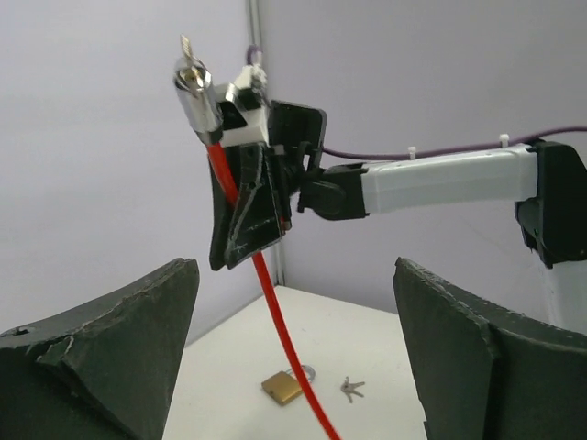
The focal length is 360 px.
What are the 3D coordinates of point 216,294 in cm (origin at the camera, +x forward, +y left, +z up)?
(93.4, 20.0, -18.5)

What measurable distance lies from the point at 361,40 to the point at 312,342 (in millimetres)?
683

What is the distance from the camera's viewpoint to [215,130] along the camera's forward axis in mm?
268

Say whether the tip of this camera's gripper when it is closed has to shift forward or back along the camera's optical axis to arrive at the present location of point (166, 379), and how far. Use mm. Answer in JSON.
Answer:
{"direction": "back", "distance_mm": 35}

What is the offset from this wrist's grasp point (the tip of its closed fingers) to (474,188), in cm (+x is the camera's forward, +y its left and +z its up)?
(18.5, -16.9, 5.1)

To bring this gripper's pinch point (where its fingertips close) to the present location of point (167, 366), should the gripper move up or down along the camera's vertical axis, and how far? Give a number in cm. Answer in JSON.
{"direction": "down", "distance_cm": 2.8}

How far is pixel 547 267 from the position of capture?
37.0 cm

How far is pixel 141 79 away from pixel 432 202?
0.620 m

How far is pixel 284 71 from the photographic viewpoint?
0.928 m

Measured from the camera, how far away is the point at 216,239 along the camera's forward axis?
0.315m

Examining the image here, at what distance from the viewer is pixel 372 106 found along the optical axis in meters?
0.823

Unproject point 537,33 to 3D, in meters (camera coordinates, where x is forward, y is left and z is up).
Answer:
(0.620, -0.425, 0.332)

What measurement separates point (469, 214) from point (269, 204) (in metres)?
0.576

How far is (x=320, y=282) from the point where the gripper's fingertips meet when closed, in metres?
0.919

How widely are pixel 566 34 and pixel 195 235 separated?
0.815m

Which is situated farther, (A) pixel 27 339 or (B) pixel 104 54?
(B) pixel 104 54

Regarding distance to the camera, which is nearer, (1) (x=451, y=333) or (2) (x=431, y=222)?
(1) (x=451, y=333)

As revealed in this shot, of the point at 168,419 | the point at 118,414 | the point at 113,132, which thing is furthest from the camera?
the point at 113,132

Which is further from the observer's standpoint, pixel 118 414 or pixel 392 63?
pixel 392 63

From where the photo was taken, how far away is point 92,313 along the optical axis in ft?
0.283

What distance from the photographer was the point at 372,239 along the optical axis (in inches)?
36.17

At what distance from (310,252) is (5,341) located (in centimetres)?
99.2

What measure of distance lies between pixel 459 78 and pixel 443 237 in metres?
0.338

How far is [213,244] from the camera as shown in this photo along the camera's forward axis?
31.5 centimetres

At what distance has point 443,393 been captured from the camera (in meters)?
0.097

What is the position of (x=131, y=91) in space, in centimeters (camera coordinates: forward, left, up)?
(68.9, 31.3, 25.6)

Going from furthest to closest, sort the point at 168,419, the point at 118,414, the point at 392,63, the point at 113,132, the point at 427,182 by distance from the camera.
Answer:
the point at 392,63 > the point at 113,132 > the point at 168,419 > the point at 427,182 > the point at 118,414
